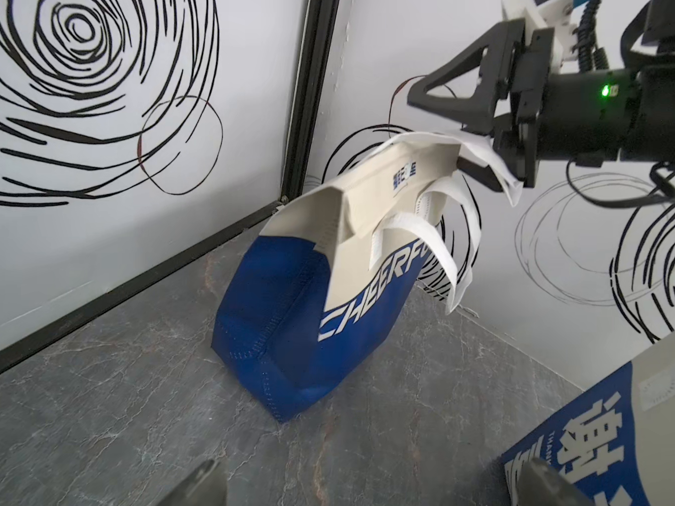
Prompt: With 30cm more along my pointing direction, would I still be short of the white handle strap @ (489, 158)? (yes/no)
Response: no

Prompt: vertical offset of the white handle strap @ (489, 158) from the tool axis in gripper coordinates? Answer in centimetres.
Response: up: 5.1

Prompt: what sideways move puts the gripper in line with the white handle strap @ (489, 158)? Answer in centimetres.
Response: right: 9.5

